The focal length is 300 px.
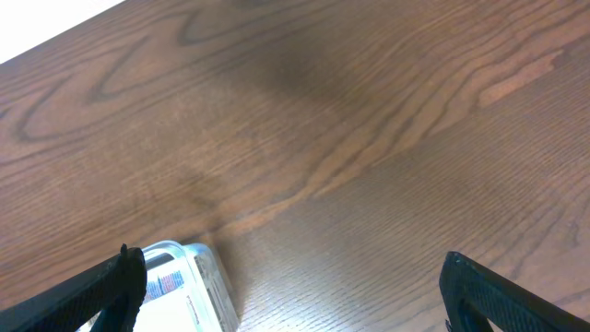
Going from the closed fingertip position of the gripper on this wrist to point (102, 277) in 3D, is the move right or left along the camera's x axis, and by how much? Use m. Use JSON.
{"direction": "left", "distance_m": 0.048}

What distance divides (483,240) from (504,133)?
0.414ft

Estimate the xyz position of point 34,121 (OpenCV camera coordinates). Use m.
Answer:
(-0.328, -0.055, 0.377)

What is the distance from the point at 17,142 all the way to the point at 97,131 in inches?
4.12

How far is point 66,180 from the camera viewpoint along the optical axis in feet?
1.194

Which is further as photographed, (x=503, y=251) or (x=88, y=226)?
(x=88, y=226)

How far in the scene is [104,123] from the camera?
37.2 centimetres

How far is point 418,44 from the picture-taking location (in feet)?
1.198

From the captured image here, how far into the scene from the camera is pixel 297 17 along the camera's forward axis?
0.379 metres

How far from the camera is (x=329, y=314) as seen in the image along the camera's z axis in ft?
1.072

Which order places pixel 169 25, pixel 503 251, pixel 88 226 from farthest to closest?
pixel 169 25 > pixel 88 226 > pixel 503 251

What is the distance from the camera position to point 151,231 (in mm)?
350

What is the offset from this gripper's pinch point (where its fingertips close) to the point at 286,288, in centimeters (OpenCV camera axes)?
(-0.7, 10.3, 23.8)

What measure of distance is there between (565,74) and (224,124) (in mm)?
410

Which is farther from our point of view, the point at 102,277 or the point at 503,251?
the point at 503,251

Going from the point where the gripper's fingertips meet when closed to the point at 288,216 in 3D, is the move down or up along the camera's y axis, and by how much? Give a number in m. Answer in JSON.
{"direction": "down", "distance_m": 0.024}

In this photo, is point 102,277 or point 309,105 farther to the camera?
point 309,105

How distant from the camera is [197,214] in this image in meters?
0.350

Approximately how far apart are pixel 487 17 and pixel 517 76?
0.268 feet

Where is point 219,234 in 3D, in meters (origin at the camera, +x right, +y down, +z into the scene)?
(-0.084, 0.081, 0.345)

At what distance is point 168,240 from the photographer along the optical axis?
0.347 m

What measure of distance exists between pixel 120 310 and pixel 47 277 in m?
0.367

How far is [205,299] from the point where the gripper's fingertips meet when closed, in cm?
21.6

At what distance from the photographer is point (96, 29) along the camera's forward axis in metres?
0.391

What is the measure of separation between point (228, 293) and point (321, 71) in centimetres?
28.3

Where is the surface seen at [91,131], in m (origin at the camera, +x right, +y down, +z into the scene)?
(-0.251, -0.042, 0.371)

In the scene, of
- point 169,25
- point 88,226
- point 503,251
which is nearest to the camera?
point 503,251
